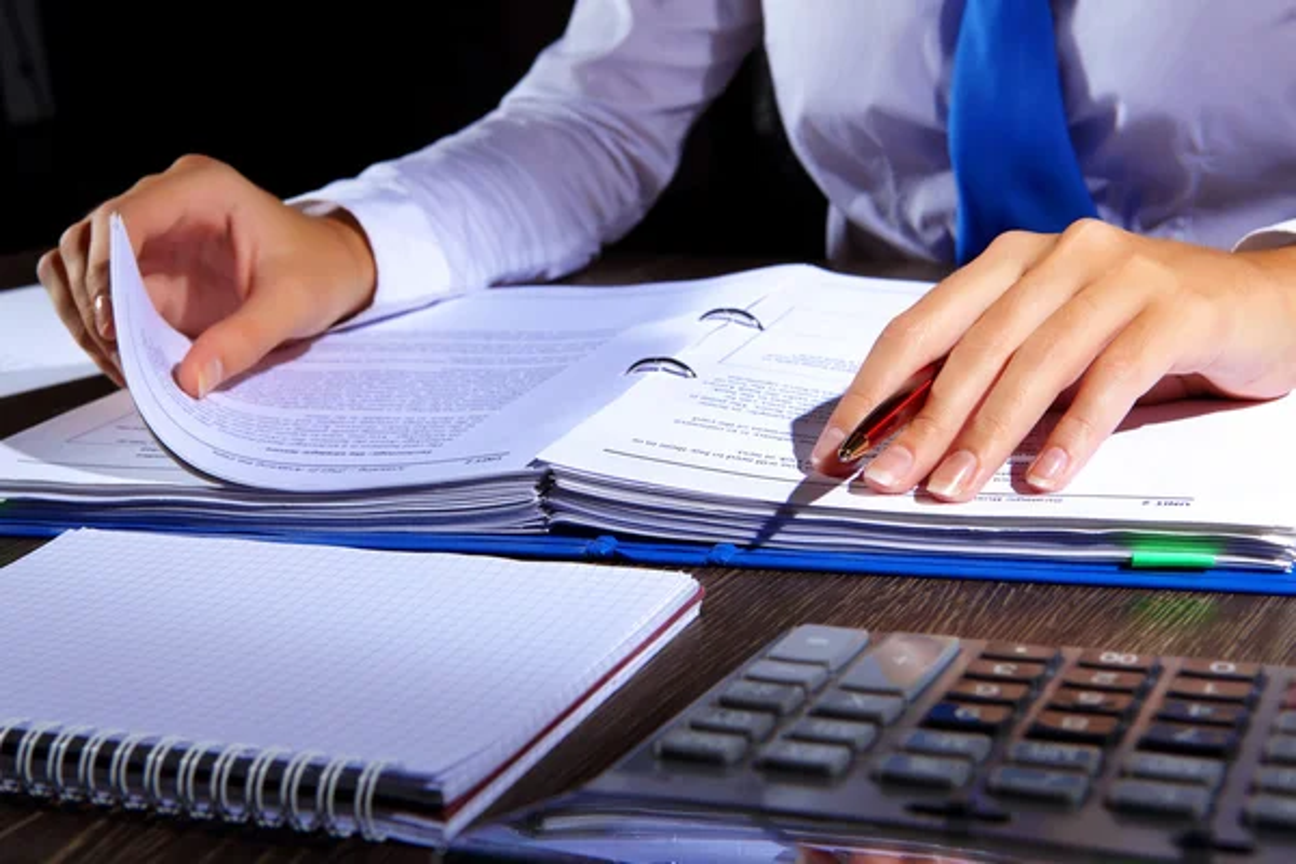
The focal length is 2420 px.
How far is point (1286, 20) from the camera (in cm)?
107.9
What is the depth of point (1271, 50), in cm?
108.3
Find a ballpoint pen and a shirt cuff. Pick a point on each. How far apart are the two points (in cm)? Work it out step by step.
Ballpoint pen: pixel (888, 415), depth ≈ 83.2 cm
Shirt cuff: pixel (389, 247), depth ≈ 112.9 cm
Gap in the image plane ≈ 21.9 cm
Depth gap = 112.9 − 83.2 = 29.7 cm
Distance = √(gap in the image plane² + depth gap²) = √(21.9² + 29.7²) = 36.9 cm
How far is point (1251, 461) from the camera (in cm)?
82.3
